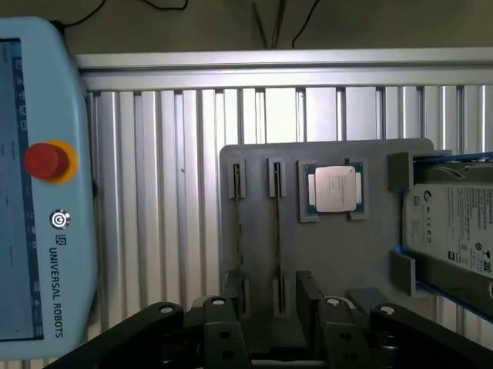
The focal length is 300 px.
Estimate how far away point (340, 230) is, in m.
0.293
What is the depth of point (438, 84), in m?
0.301
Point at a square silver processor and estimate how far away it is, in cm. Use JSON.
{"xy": [336, 191], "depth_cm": 27.9}
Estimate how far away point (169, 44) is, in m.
1.162
